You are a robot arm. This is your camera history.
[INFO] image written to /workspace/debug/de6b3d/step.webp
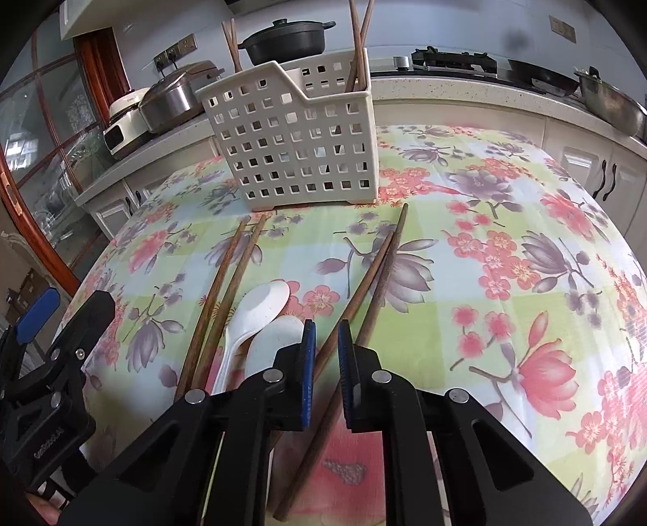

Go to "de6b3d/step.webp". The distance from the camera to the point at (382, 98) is 355 mm.
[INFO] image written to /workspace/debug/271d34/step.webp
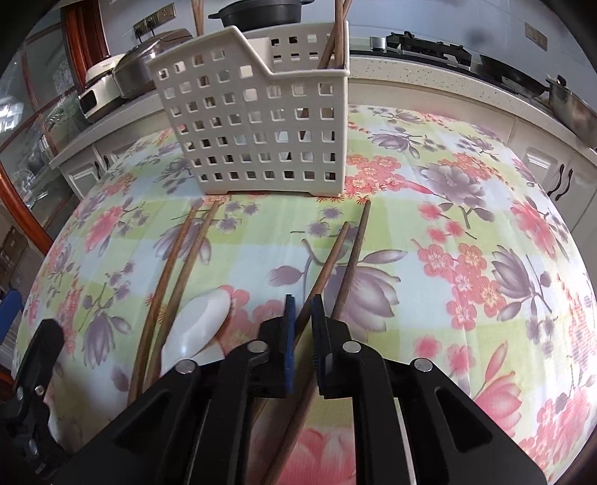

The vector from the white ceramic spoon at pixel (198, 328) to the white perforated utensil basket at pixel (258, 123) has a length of 142 mm.
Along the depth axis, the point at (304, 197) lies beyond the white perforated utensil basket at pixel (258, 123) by 52 mm.
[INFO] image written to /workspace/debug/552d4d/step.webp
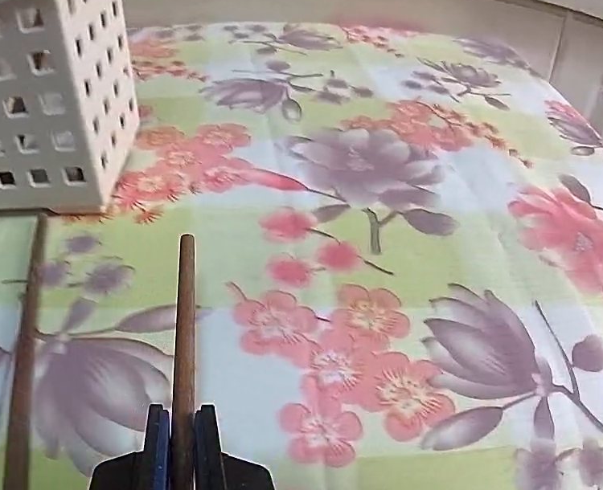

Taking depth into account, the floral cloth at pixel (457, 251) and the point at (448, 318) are 39 mm apart.
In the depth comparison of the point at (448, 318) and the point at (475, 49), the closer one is the point at (448, 318).
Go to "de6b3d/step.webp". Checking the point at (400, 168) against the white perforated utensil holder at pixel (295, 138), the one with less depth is the white perforated utensil holder at pixel (295, 138).
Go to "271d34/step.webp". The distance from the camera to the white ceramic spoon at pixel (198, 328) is 116 mm.
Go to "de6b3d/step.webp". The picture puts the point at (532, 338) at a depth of 113 mm.
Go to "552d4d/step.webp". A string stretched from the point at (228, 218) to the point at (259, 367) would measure 77 mm.
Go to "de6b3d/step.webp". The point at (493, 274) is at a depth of 152 mm.
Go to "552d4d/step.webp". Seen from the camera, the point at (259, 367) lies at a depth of 161 mm.
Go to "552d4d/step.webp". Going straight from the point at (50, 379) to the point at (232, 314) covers 69 mm.
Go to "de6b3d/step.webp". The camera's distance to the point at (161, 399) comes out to 135 mm.
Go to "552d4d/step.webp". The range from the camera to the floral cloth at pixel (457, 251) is 211 mm.
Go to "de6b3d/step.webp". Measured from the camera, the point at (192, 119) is 606 mm away.
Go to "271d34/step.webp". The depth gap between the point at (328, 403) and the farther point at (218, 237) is 81 mm.
